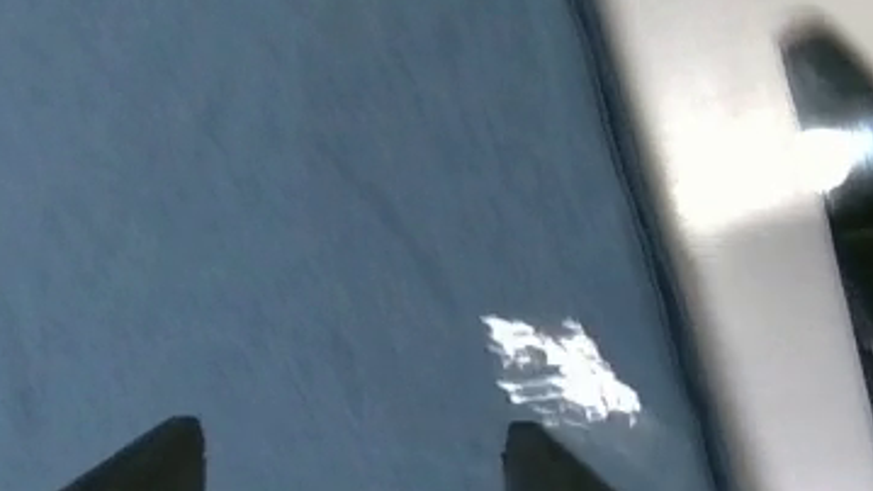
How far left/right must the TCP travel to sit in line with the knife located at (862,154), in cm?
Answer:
Right 10.0 centimeters
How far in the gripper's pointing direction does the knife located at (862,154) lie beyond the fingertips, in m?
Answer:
0.067 meters
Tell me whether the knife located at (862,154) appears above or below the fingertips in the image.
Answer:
Above
